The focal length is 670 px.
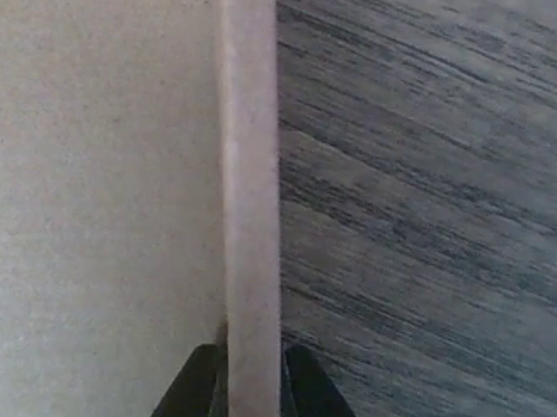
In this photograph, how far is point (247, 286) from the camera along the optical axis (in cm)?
7.6

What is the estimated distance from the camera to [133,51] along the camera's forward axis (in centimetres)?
9.1

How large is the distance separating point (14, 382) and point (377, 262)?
5.6 cm

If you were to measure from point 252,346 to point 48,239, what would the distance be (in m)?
0.037

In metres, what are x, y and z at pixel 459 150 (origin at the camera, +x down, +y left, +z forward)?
(-0.009, -0.026, 0.098)

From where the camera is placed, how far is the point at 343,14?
9.4cm

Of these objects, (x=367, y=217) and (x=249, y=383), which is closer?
(x=249, y=383)

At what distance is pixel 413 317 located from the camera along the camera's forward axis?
0.332 feet

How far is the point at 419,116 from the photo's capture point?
97 millimetres

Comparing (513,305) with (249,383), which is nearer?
(249,383)

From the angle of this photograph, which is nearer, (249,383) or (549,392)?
(249,383)

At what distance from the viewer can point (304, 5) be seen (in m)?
0.094

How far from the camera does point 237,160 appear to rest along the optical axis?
7.5cm

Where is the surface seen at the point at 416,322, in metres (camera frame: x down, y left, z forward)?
(0.017, -0.020, 0.101)

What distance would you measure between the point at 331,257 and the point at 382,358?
17mm

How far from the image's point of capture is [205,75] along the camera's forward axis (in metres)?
0.092

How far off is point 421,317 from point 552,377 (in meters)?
0.022

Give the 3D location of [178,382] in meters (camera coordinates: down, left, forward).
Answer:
(0.021, 0.012, 0.082)

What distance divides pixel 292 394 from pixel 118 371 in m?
0.031

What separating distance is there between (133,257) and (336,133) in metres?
0.034

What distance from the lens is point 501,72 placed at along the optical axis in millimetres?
96
